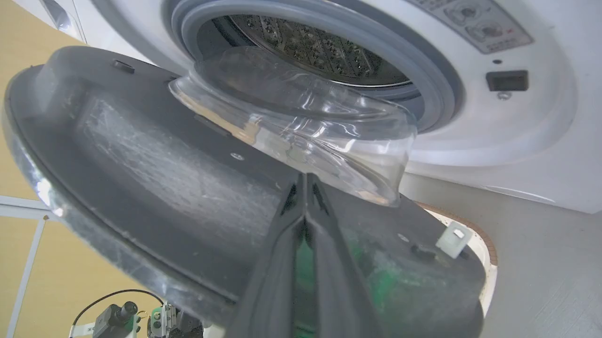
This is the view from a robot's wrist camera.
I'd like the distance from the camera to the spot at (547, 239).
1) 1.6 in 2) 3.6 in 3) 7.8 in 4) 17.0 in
4) 17.0 in
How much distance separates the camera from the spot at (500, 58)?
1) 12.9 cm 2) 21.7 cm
1) 12.9 cm
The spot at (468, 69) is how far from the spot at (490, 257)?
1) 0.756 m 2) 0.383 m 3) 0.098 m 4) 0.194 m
2) 0.383 m
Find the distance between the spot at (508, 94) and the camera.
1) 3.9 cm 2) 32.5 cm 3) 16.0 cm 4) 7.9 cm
3) 16.0 cm
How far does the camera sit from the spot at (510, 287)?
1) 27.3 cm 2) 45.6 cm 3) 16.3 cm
2) 45.6 cm
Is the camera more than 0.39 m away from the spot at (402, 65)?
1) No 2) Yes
1) No
